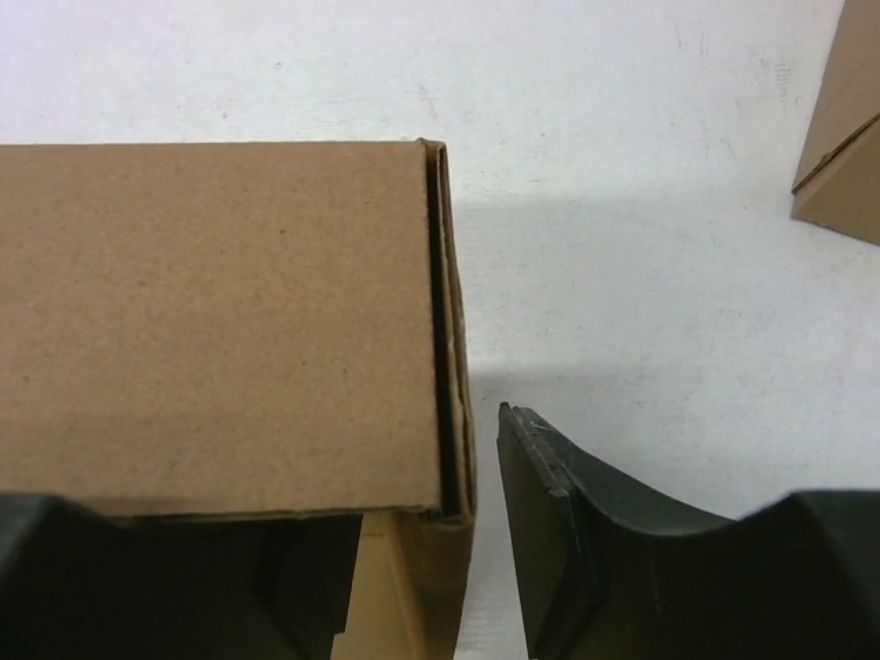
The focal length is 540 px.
If the robot grabbed at the view's centre and missed the cardboard at 835,186, on which side of the cardboard at 835,186 did that attempt land, right or left?
[1] right [2] left
2
After a pan to centre the box at 234,340 that goes twice as far as needed, on which side of centre does the box at 234,340 end up, left or right?
[1] right [2] left
1
